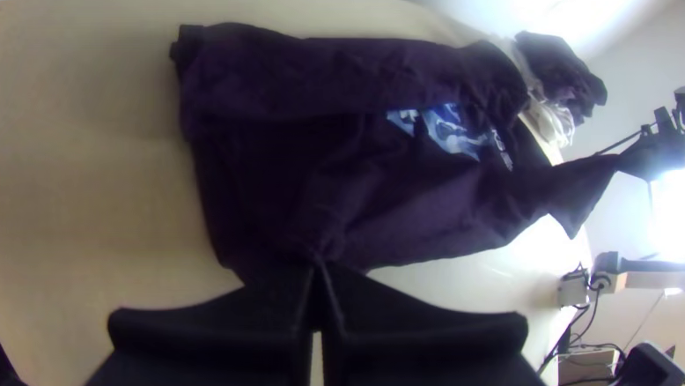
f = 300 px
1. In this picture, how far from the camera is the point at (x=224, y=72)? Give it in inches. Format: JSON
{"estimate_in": 9.2}
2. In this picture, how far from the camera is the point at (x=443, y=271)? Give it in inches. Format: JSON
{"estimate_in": 13.4}
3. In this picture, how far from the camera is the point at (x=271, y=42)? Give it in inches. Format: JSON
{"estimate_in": 10.3}
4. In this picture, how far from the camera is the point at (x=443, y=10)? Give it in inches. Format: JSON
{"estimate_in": 29.4}
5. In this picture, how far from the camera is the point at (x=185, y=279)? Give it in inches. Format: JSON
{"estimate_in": 8.3}
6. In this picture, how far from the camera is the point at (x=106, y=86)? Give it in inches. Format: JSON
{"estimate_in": 8.5}
